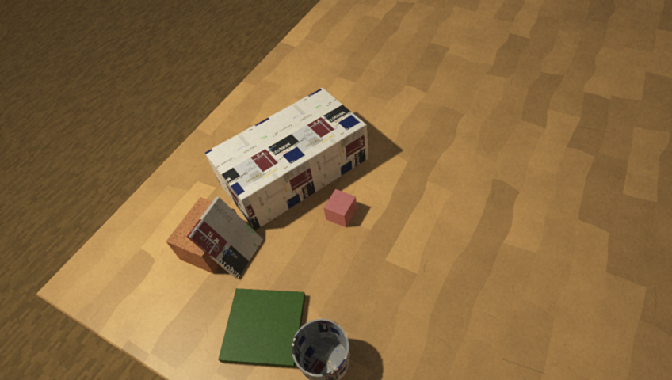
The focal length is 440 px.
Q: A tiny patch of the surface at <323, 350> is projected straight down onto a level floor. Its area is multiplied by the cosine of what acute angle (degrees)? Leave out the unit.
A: 0
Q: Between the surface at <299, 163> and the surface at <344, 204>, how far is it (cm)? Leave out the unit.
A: 8
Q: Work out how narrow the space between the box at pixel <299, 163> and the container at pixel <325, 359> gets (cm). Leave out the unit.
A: 17
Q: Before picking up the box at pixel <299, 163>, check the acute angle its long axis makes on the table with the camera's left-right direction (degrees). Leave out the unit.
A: 36
